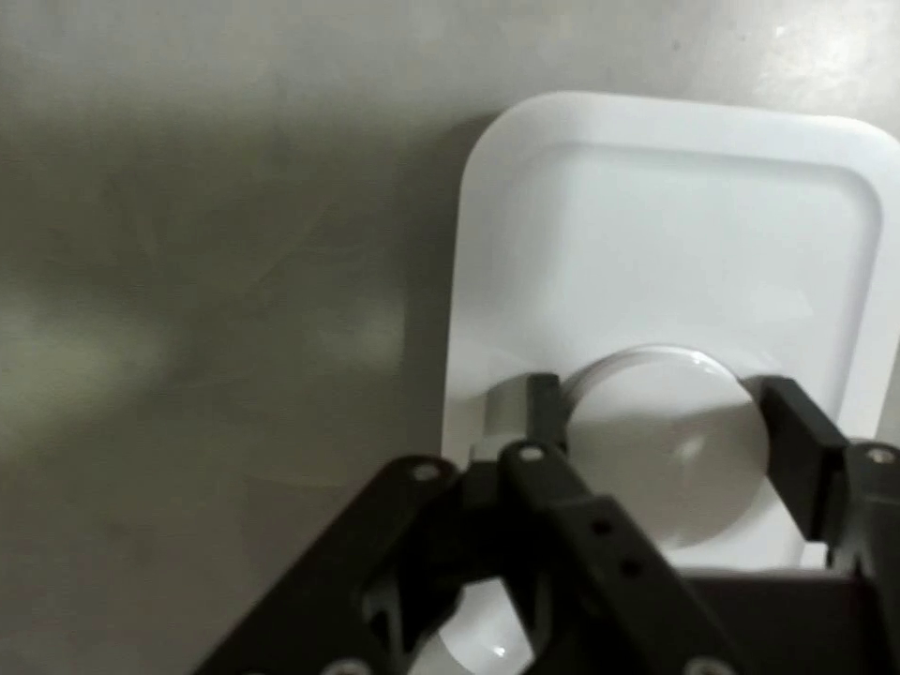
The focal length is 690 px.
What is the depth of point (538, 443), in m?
0.127
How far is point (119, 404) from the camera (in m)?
0.202
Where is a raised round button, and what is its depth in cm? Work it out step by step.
Location: (669, 456)
Edges: (605, 358), (733, 522)
Size in pixels = √((733 − 605)² + (522 − 358)²) = 208 px
Physical size ≈ 5.4 cm
Depth = focal length × physical size / size in pixels = 690 × 5.4 / 208 = 17.9 cm
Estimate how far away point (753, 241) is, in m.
0.177
